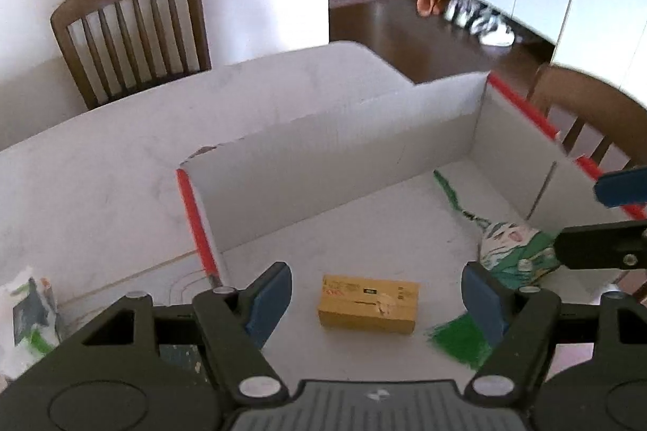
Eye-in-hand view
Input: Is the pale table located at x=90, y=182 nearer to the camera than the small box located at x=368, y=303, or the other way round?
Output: Depth-wise, of the small box located at x=368, y=303 and the pale table located at x=90, y=182, the nearer is the small box.
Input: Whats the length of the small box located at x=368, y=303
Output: The span of the small box located at x=368, y=303 along its longest direction is 7.0 cm.
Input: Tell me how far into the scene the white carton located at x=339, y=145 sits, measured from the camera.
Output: In camera coordinates, the white carton located at x=339, y=145 has a depth of 31.9 cm.
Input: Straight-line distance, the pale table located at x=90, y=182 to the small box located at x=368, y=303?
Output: Between the pale table located at x=90, y=182 and the small box located at x=368, y=303, the distance is 34.7 cm.
